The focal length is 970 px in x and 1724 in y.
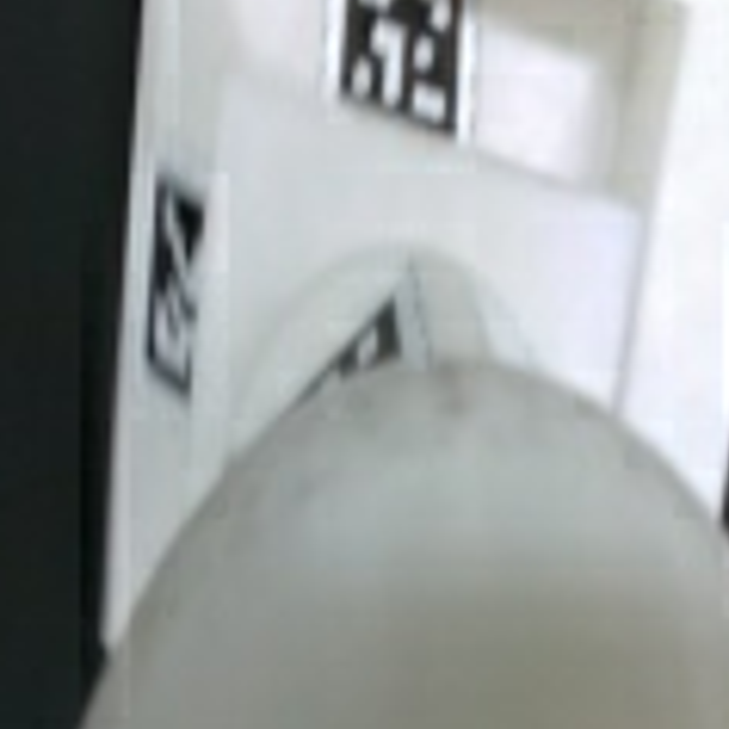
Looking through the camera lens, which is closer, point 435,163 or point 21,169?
point 435,163

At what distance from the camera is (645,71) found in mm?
170

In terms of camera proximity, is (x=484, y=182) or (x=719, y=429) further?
(x=719, y=429)

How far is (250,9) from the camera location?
0.168 m

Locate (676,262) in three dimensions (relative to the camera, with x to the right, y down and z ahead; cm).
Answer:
(5.3, -1.0, 16.4)

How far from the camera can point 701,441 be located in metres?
0.168

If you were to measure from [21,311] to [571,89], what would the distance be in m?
0.105

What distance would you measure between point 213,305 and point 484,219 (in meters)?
0.036

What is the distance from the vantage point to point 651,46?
16.8 centimetres

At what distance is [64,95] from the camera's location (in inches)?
7.13

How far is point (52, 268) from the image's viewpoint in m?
0.186

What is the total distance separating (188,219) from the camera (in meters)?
0.172

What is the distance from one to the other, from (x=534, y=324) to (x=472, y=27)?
51mm

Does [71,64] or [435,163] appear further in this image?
[71,64]

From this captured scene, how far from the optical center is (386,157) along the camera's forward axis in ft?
0.414

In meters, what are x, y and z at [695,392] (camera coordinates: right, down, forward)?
(0.057, 0.003, 0.167)

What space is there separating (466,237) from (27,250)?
0.095 meters
